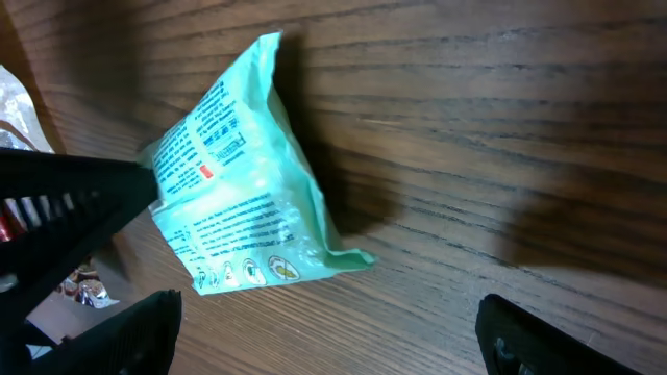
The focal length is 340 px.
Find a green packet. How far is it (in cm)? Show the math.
Pixel: (242, 218)
Endpoints: (204, 96), (283, 284)
Apparent span = √((283 - 204)² + (284 - 96)²) = 204 px
Physical span ≈ 7.4 cm
Distance from the camera = focal length · physical span / apparent span = 340 · 7.4 / 204 = 12.3 cm
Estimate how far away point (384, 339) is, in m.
0.147
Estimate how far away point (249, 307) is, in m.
0.192
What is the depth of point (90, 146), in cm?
21.0
